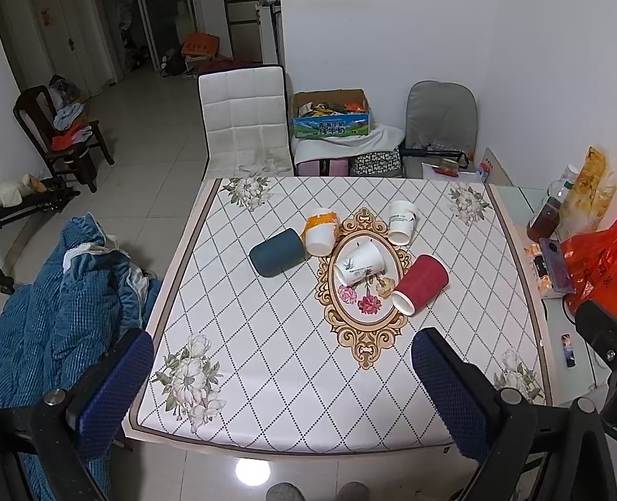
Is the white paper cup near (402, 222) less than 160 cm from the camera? yes
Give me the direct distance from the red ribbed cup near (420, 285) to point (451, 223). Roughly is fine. 29 cm
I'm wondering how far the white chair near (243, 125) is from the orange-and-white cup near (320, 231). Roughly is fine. 96 cm
